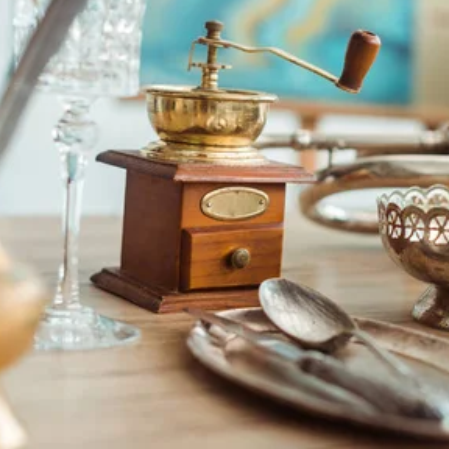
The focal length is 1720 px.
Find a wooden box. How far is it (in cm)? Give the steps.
Position in the image: (197, 233)
Opposite edges: (92, 276), (312, 180)
Size in the image = sqrt((312 - 92)**2 + (276 - 180)**2) = 240 px
True size ~ 13.1 cm
Depth = focal length * true size / size in the image = 1720 * 13.1 / 240 = 93.9 cm
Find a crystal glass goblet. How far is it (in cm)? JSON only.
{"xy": [81, 86], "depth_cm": 85.7}
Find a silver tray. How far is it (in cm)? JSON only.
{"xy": [424, 353], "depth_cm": 79.4}
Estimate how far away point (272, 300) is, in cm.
83.5
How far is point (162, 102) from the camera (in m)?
0.942
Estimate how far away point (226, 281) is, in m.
0.943
